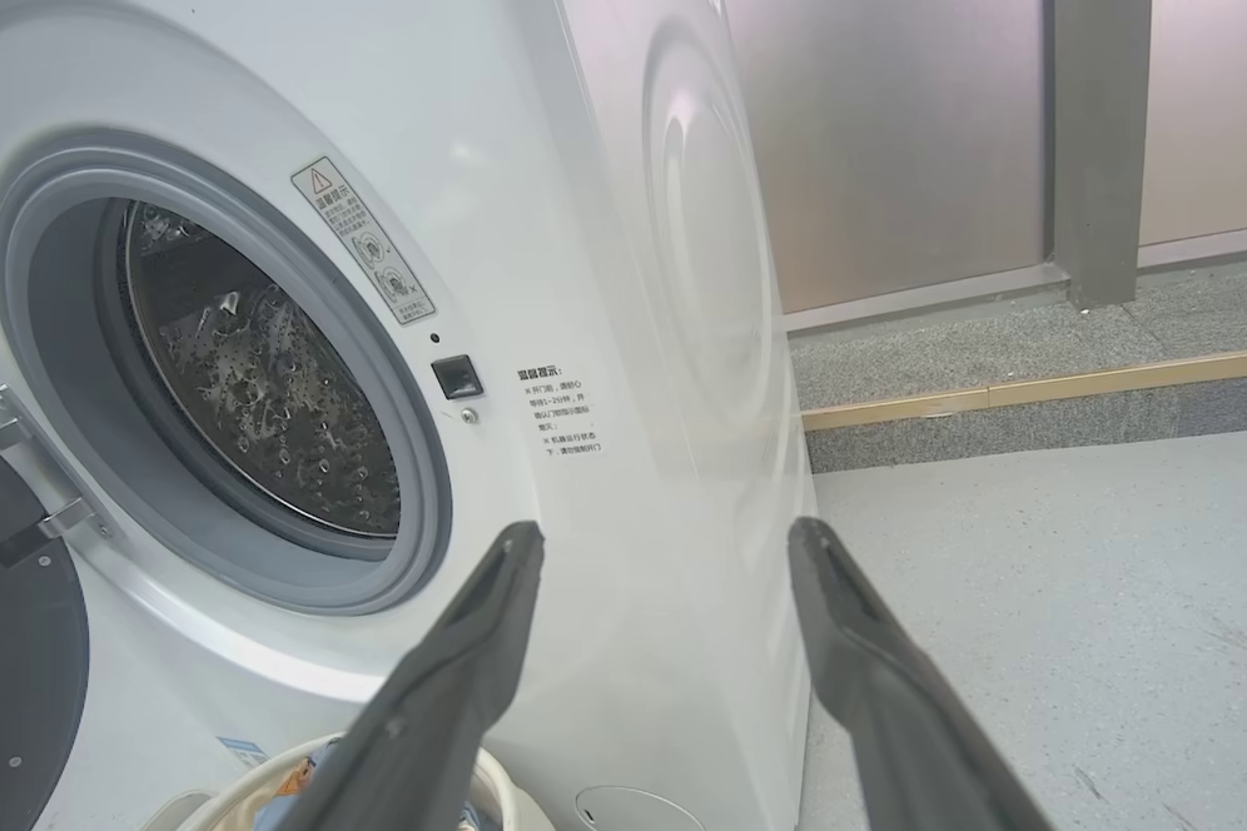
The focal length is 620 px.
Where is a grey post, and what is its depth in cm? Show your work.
Location: (1097, 152)
Edge pixels: (1048, 154), (1144, 154)
Apparent size = 1144 - 1048 = 96 px
True size ≈ 14.2 cm
Distance = focal length × true size / apparent size = 620 × 14.2 / 96 = 91.7 cm
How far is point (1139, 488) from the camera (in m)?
0.794
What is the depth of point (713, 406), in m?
0.413
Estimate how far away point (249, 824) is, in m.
0.495
